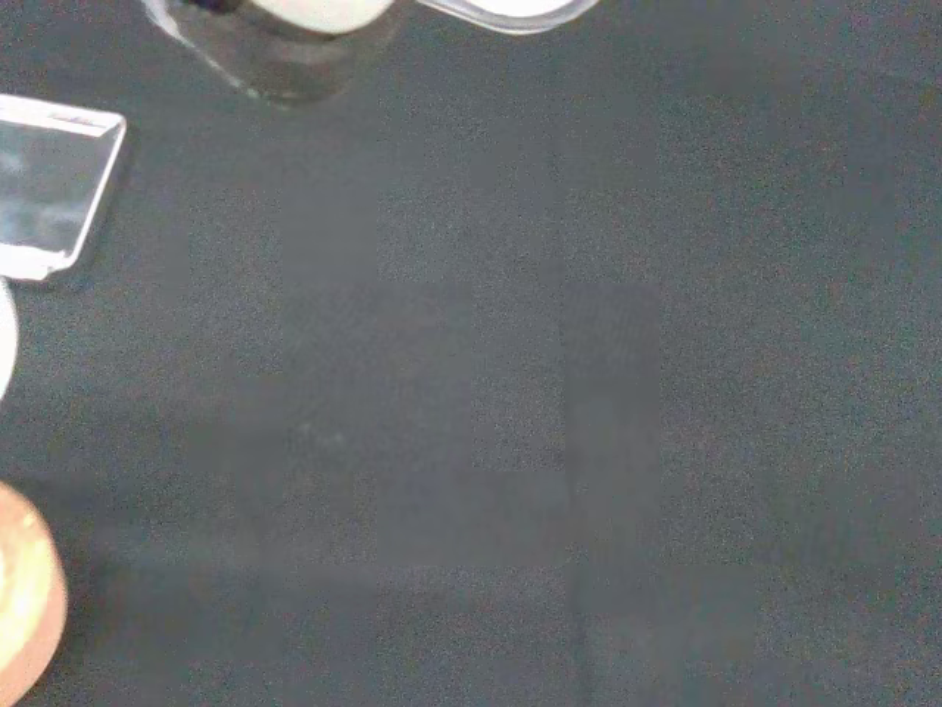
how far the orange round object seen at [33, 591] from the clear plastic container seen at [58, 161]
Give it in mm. 222 mm
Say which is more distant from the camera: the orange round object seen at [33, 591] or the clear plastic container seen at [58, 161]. The clear plastic container
